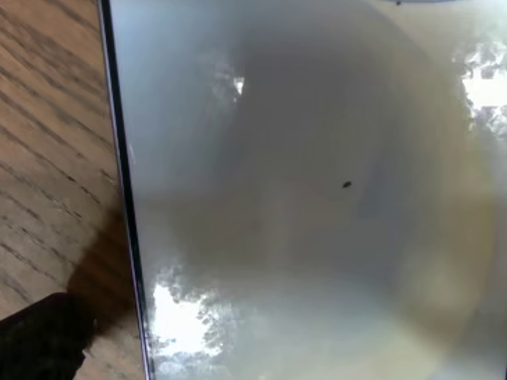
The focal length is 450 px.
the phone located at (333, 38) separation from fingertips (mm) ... 58
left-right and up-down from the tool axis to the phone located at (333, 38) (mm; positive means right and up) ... 6, 57
